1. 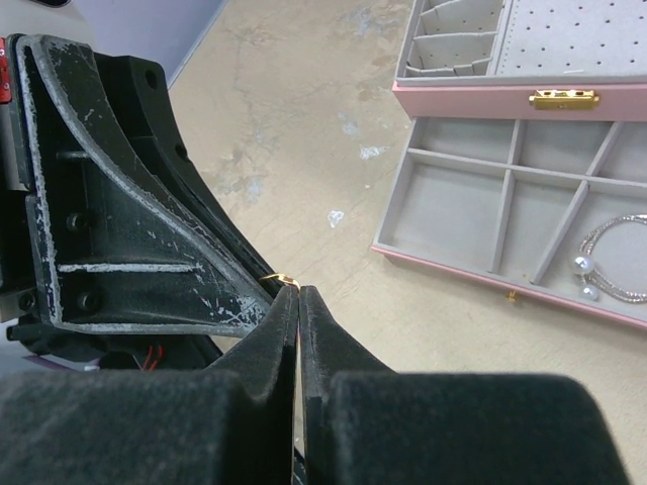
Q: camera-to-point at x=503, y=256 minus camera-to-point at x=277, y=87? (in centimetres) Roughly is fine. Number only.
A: -16
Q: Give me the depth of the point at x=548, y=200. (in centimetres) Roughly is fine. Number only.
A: 33
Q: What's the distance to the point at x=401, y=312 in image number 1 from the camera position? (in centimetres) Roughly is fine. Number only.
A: 37
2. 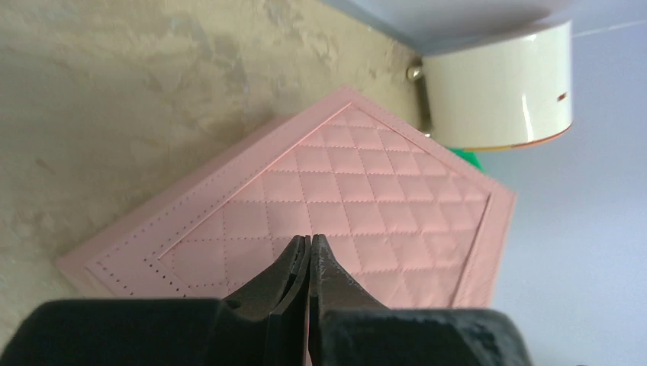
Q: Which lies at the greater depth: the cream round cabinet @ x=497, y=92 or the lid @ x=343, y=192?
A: cream round cabinet
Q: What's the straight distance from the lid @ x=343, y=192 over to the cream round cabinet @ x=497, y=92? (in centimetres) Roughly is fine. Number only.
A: 41
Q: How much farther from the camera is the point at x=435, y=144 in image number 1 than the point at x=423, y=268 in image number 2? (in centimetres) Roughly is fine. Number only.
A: 15
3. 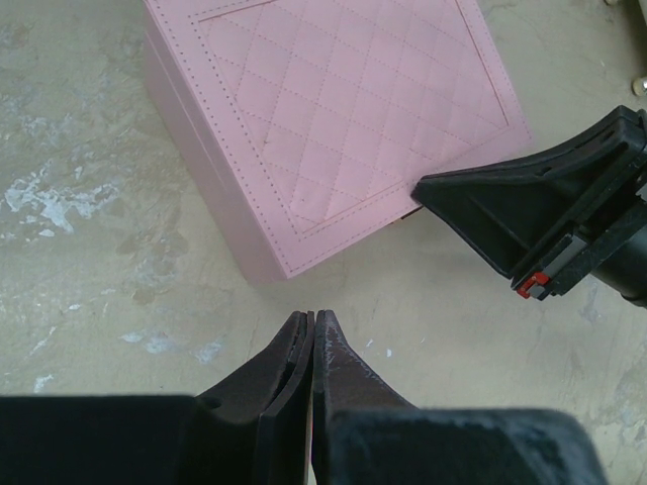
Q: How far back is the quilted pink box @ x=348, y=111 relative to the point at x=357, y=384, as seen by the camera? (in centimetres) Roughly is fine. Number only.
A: 19
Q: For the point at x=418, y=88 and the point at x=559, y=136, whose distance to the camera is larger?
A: point at x=559, y=136
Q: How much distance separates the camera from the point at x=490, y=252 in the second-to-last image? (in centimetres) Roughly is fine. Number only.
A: 25
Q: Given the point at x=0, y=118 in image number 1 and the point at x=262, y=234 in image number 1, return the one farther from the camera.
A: point at x=262, y=234 in image number 1
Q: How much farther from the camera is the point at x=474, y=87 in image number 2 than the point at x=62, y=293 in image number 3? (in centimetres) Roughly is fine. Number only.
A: 24
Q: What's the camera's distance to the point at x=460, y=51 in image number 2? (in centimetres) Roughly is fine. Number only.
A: 52
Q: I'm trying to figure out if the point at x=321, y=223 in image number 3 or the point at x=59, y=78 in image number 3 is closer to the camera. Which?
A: point at x=321, y=223 in image number 3
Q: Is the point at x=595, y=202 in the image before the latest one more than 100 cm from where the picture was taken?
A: Nope
